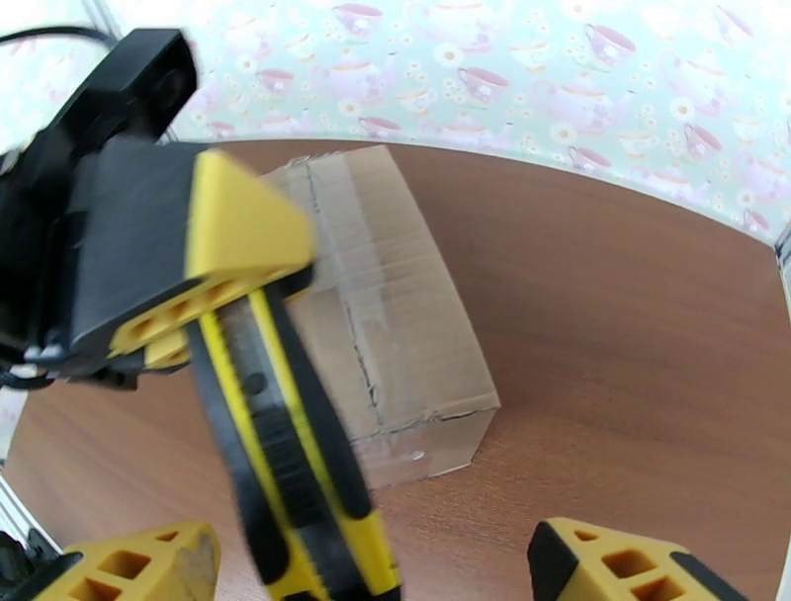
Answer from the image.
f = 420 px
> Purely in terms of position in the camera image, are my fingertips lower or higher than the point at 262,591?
higher
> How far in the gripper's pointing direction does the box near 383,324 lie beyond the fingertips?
around 15.7 cm
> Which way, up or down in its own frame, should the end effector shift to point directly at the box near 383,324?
down
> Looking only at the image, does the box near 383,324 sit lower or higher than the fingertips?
higher
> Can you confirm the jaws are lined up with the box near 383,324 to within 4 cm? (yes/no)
yes
